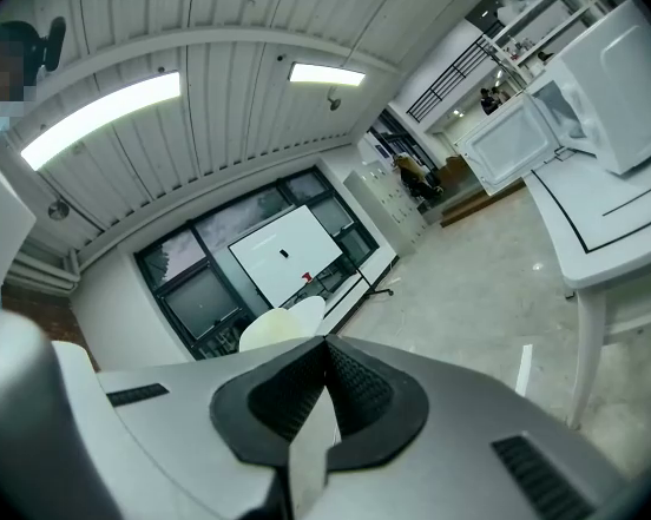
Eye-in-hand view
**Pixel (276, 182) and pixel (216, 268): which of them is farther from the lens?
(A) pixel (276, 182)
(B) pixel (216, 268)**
(A) pixel (276, 182)

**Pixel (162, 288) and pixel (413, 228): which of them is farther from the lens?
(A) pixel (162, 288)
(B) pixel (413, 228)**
(B) pixel (413, 228)

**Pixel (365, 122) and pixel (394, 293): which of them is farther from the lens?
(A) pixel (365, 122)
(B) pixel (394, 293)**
(A) pixel (365, 122)

